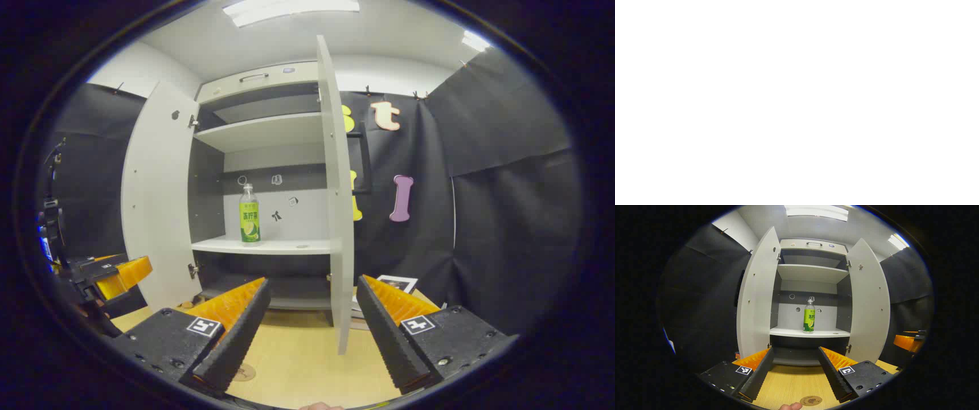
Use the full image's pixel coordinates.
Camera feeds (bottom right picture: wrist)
Camera distance of the green label @ (809, 317) (cm)?
Answer: 47.5 cm.
Compute the depth of the handle @ (814, 243) in camera coordinates. (Unit: cm)
Answer: 49.3 cm.
In this picture, how far from the camera is the surface at (778, 327) (cm)?
Answer: 63.9 cm.
Looking from the camera, how much further away is the surface at (807, 371) than the surface at (750, 302) (cm)?
Answer: 26.8 cm.
